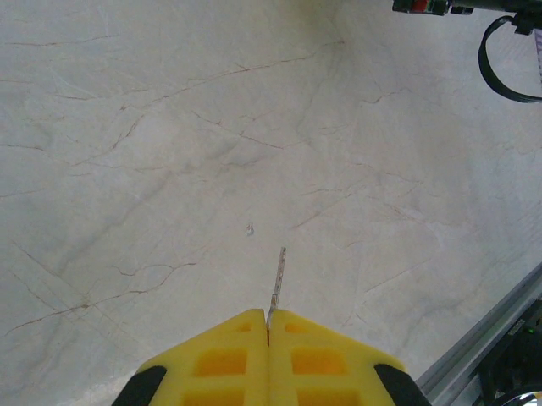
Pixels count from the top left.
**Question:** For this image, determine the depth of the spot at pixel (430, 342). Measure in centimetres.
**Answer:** 29.3 centimetres

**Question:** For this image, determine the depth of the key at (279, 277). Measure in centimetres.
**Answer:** 19.9 centimetres

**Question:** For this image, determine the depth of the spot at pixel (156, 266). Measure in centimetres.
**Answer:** 15.8 centimetres

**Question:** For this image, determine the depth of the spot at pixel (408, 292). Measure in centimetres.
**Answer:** 27.7 centimetres

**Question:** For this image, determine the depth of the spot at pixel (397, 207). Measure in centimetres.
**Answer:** 27.5 centimetres

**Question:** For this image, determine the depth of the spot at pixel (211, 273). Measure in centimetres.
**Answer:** 17.4 centimetres

